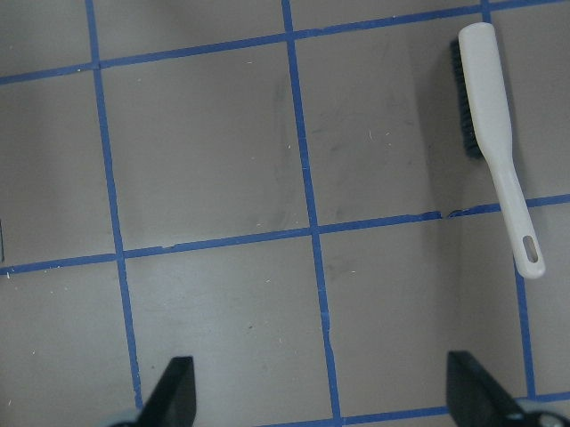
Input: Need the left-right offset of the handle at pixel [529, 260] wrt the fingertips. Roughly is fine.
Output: 23 cm to the right.
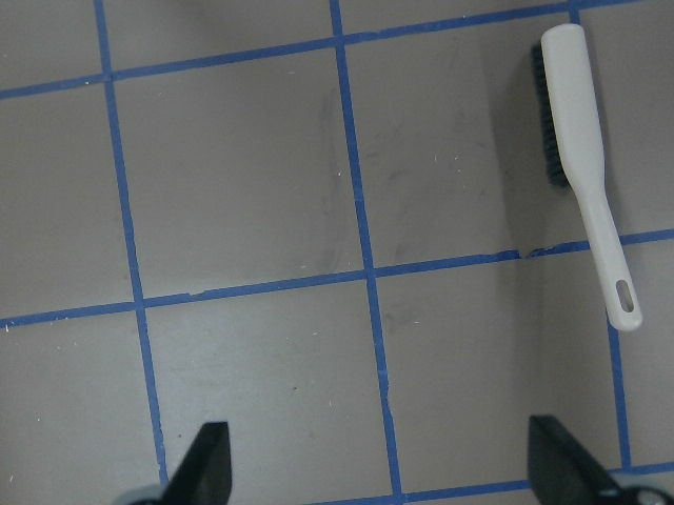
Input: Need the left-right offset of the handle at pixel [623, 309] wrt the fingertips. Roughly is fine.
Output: 23 cm to the right.
